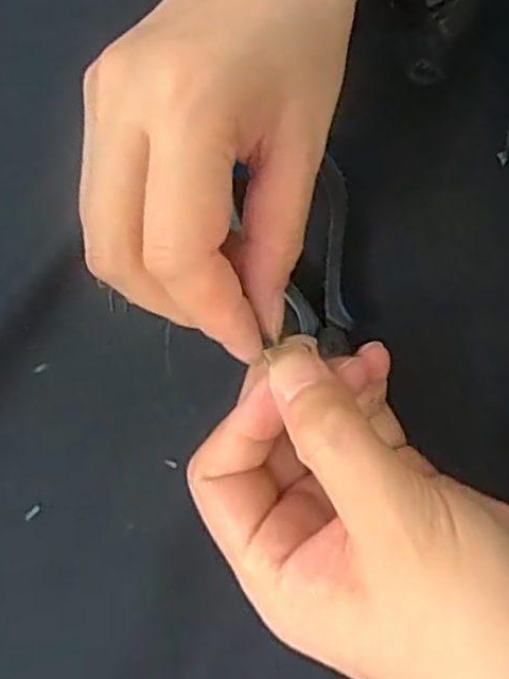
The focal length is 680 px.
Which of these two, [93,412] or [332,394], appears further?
[93,412]

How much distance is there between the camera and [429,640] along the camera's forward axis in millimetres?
188

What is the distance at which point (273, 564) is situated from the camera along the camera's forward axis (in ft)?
0.690

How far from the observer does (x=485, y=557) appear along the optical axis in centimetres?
18.7

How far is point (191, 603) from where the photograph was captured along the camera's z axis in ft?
0.968

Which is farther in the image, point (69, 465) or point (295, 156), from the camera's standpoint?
point (69, 465)

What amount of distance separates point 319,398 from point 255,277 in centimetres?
3.8

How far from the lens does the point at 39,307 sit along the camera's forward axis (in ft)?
1.004

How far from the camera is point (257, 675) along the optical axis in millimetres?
288

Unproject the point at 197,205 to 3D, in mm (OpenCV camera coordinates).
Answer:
(-14, -35, 168)

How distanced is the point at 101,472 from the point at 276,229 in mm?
149

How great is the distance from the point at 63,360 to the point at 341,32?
18.5 centimetres

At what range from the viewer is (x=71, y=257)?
30.4 cm

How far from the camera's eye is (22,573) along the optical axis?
303 mm

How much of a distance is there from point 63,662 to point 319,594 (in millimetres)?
138

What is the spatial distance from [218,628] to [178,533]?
0.036 m

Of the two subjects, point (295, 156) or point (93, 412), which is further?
point (93, 412)

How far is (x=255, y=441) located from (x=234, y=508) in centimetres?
1.9

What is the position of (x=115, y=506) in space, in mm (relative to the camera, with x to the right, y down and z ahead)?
(-53, 59, 302)

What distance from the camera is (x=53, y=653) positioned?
0.987 feet

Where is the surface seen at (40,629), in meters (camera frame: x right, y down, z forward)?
(-0.077, 0.100, 0.302)
